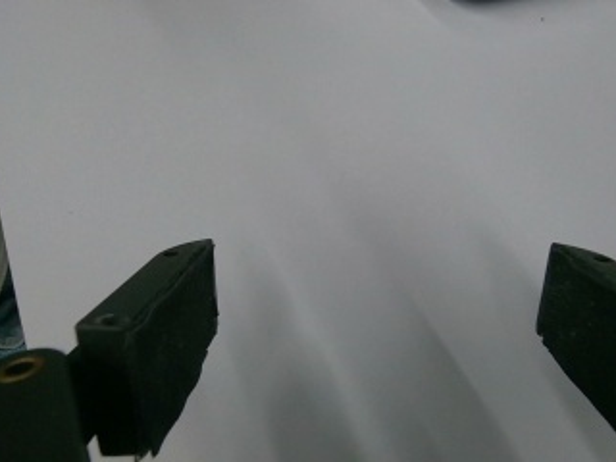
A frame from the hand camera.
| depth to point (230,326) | 13.7 centimetres |
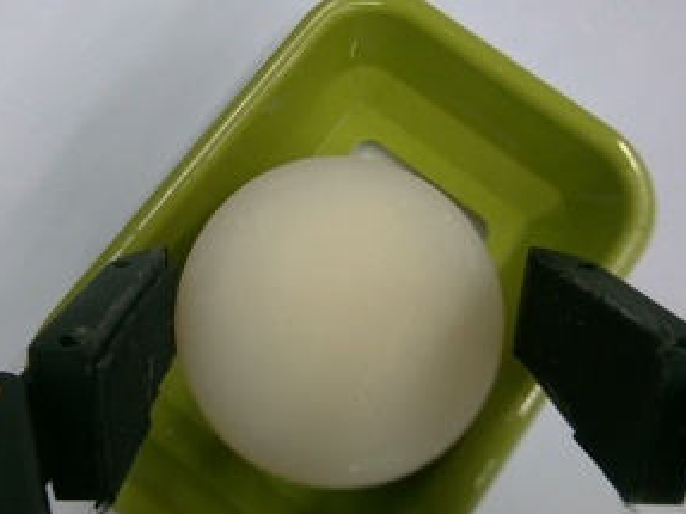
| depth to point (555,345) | 9.0 centimetres |
